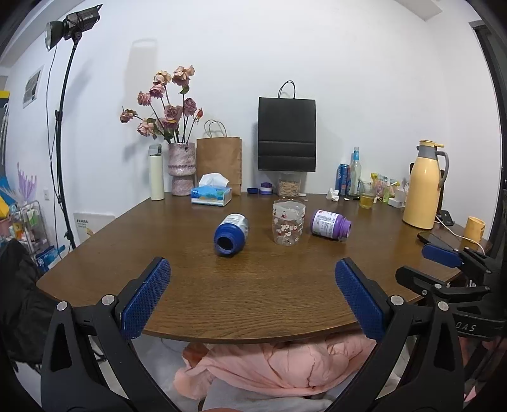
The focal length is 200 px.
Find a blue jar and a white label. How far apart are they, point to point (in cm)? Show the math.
Blue jar: at (231, 234), depth ~ 36.1 cm
White label: at (323, 226), depth ~ 45.0 cm
Gap in the image plane ~ 21.0 cm
Depth gap = 45.0 - 36.1 = 8.9 cm
Straight-line distance = sqrt(gap in the image plane**2 + depth gap**2) = sqrt(21.0**2 + 8.9**2) = 22.8 cm
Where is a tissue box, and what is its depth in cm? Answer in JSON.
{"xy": [205, 195], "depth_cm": 70.3}
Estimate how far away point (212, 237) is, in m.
0.459
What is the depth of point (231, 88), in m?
0.824
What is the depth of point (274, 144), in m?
0.793
